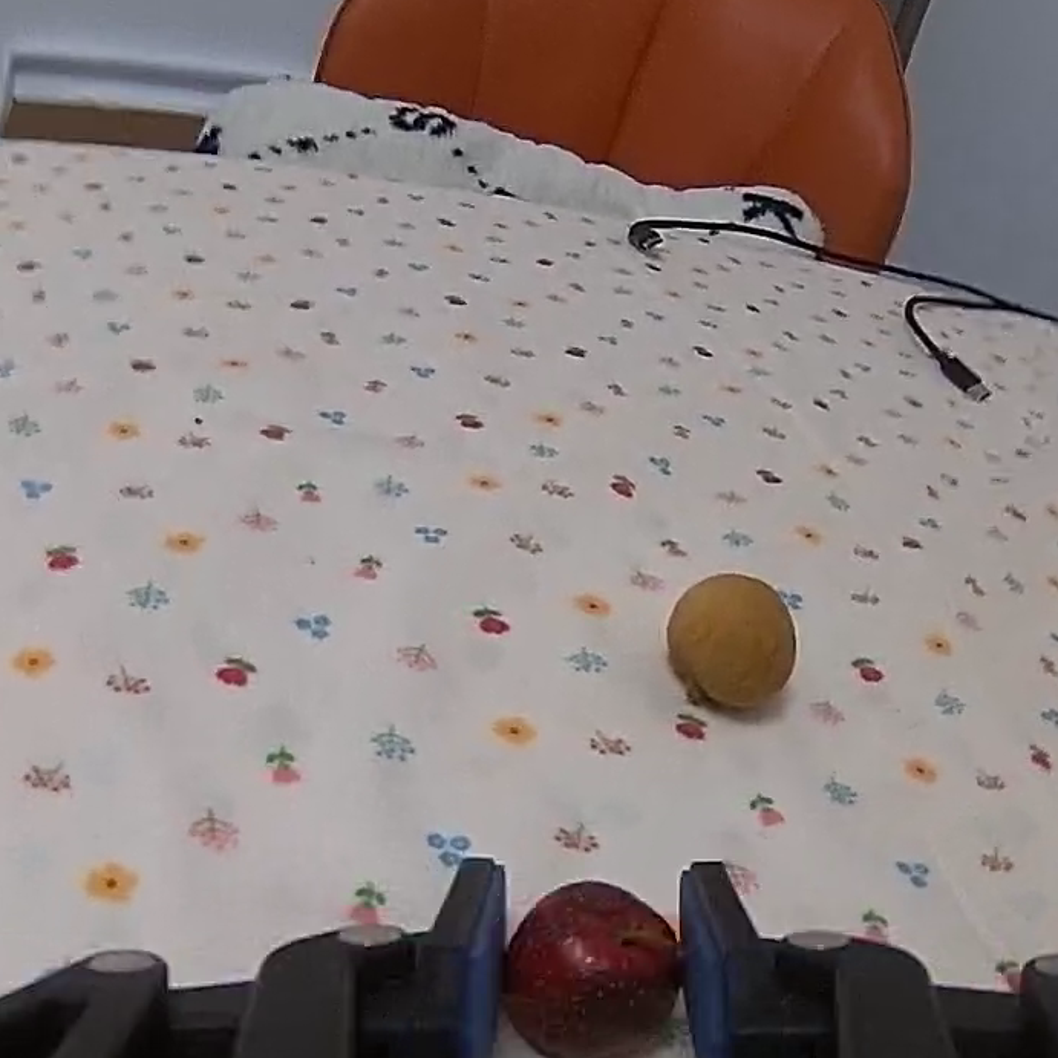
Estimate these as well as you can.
is the dull tan-brown round fruit at (729,643) more than 4 cm across
No.
Starting at the dull tan-brown round fruit at (729,643) in the picture, would you move down or up to reach the small dark-red fruit at (591,973)?
Down.
Which way, right or left, should the dull tan-brown round fruit at (729,643) be shifted to be centred horizontally in the image?
Left.
What depth direction, closer to the camera or farther from it, takes the small dark-red fruit at (591,973) to the dull tan-brown round fruit at (729,643)?
Farther.
